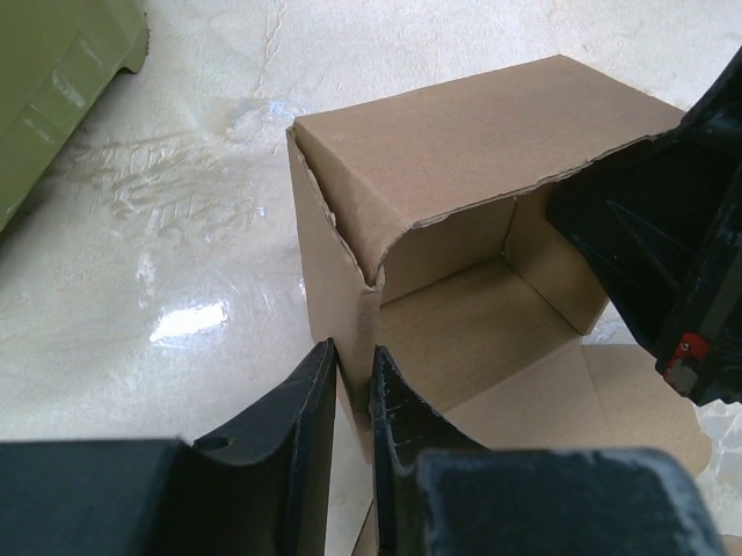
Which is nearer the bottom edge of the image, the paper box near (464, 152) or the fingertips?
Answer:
The fingertips
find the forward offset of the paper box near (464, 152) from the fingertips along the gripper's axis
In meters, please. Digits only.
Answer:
0.014
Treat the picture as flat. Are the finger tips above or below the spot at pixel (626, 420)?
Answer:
Above
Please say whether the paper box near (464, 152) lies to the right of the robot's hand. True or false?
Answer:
True
